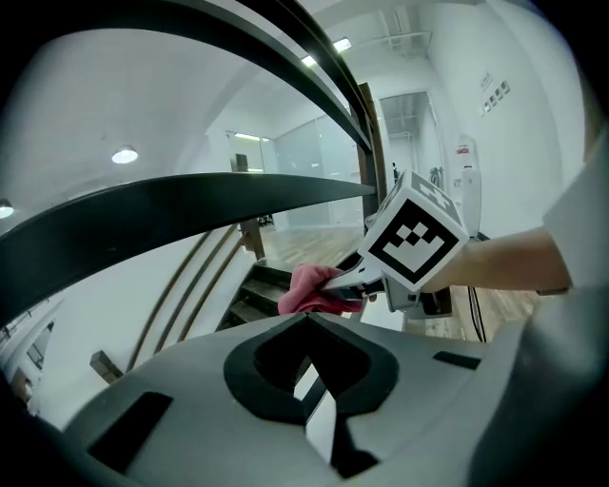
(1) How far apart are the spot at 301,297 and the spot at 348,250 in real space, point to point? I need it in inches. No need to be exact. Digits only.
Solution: 66
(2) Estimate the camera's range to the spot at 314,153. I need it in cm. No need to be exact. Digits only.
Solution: 315
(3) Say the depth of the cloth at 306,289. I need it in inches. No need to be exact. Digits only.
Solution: 8
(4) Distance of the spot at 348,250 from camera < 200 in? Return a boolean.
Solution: true
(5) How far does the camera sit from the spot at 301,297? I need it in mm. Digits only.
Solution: 210
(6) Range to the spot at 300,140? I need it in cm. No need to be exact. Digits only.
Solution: 320
